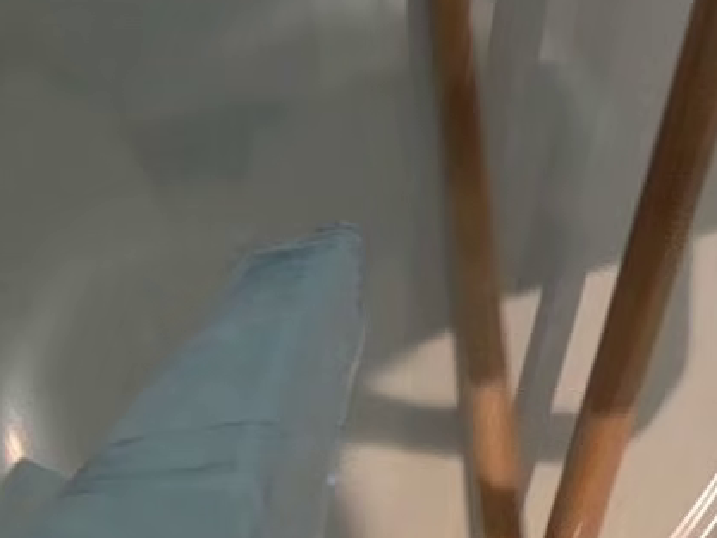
Q: What's the z-distance of point (387,489) from the camera? (in inches) A rough figure will do. Reply in plain English.
A: As far as I can tell, point (387,489) is 8 inches from the camera.
Q: how far is it point (398,446) to point (618,191)
(in inches) A rough figure will do. Reply in plain English.
A: In the real scene, point (398,446) and point (618,191) are separated by 2 inches, point to point.
Q: From where this photo was taken, how far away is point (537,420)? (in inches) A rough figure will do. Reply in plain English.
A: From the viewpoint of this photo, point (537,420) is 8 inches away.
Q: Checking: how far is point (618,191) from my camera right now? (in inches) A rough figure will do. Reply in plain English.
A: The distance between the lens and point (618,191) is 7 inches.
Q: How far is point (458,428) from where the picture was taken? (in inches) A rough figure will do. Reply in plain English.
A: The range from the camera to point (458,428) is 8 inches.
